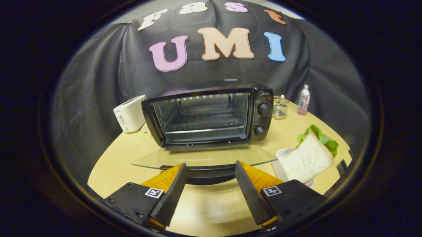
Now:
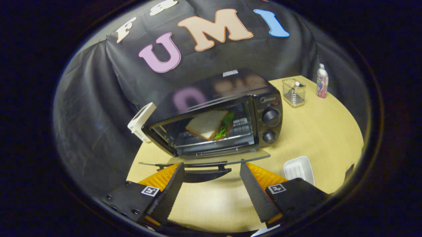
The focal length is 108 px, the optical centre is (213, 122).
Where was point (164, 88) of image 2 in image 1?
[158, 87]
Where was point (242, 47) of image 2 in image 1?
[240, 65]
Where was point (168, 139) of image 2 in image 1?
[161, 122]
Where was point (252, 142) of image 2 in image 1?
[244, 136]
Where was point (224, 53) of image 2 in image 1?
[224, 67]
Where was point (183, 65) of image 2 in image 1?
[184, 69]
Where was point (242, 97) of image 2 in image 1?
[244, 88]
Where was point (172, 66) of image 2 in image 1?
[174, 67]
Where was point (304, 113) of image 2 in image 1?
[285, 124]
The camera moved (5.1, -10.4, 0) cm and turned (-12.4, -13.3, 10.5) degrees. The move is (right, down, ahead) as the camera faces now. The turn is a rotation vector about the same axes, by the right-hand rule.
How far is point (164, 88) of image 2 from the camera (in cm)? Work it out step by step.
In image 1: (158, 87)
Lens distortion: too large to triangulate
Depth ≈ 71.5 cm
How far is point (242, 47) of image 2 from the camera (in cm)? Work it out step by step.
In image 1: (240, 65)
Lens distortion: too large to triangulate
Depth ≈ 45.1 cm
